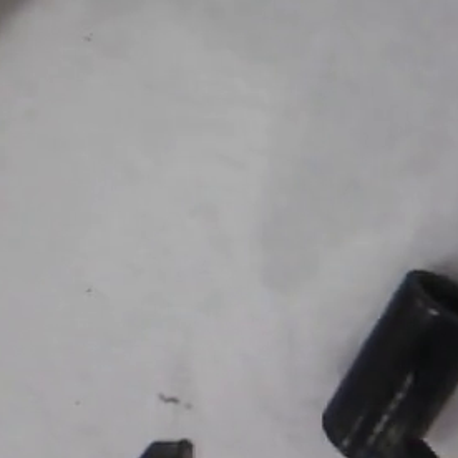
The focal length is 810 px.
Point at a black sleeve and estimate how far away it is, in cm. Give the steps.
Location: (412, 370)
Endpoints: (362, 343), (447, 400)
Size in pixels = √((447 − 362)² + (400 − 343)²) = 102 px
Real size ≈ 1.8 cm
Distance from the camera = focal length × real size / size in pixels = 810 × 1.8 / 102 = 14.3 cm
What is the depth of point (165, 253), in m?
0.165
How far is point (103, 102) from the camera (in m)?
0.161
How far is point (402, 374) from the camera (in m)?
0.140
